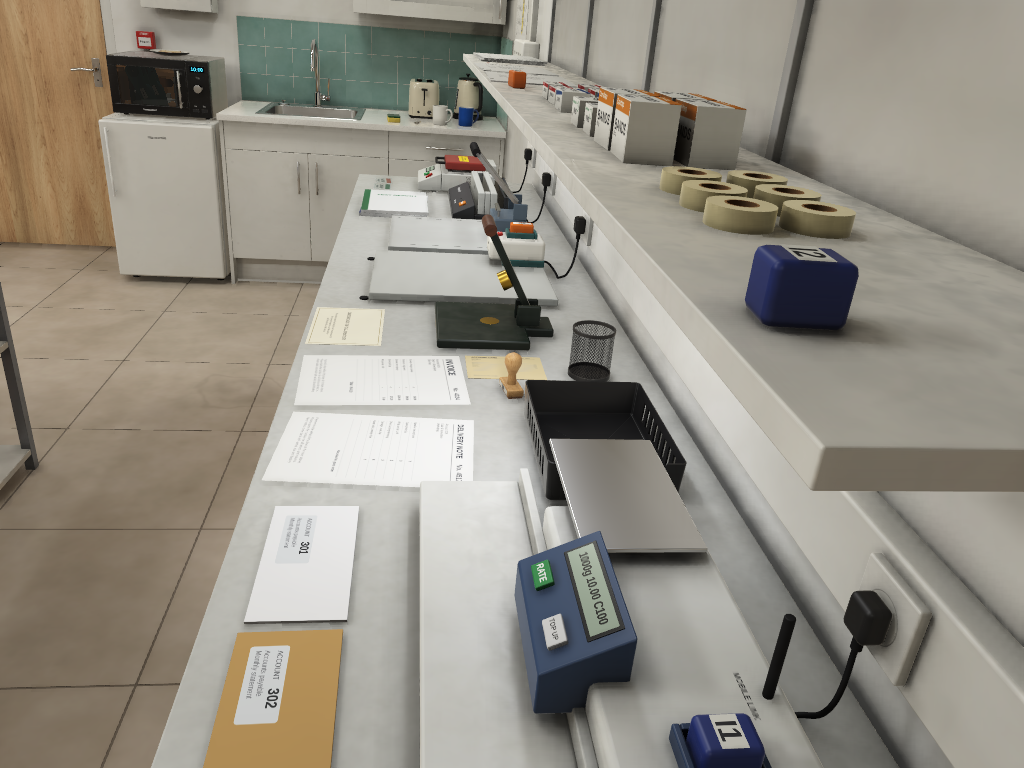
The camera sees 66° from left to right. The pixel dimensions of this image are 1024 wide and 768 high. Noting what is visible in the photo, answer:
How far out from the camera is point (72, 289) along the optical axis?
4120 millimetres

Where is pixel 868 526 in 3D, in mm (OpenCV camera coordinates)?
(344, 137, 758)

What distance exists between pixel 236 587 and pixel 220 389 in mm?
2484

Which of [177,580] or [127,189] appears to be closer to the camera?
[177,580]

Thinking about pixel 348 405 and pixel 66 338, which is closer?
pixel 348 405

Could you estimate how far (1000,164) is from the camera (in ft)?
2.139

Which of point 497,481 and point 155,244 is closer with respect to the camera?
point 497,481

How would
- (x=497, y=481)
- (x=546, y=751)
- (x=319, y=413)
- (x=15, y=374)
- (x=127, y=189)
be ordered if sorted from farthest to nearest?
(x=127, y=189)
(x=15, y=374)
(x=319, y=413)
(x=497, y=481)
(x=546, y=751)

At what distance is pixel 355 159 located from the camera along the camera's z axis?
4.163m

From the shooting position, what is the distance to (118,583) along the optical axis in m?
2.139

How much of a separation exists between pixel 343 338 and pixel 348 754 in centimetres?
99.2

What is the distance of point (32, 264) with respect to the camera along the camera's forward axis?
4.426m

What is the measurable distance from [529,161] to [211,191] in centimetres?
195.8

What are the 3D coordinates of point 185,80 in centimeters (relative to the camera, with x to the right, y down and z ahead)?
(-166.5, -154.8, 401.0)

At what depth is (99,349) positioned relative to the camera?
11.412 ft

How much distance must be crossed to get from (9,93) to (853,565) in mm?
5112

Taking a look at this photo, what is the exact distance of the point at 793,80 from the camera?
1001mm

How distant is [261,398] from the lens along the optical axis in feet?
10.417

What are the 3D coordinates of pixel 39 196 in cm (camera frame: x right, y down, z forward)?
(-278.7, -110.6, 463.9)

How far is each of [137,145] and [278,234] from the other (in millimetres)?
798

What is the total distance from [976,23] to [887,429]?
1.760 ft

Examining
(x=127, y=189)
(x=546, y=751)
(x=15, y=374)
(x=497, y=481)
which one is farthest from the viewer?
(x=127, y=189)

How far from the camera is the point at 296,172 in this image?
416.0 cm
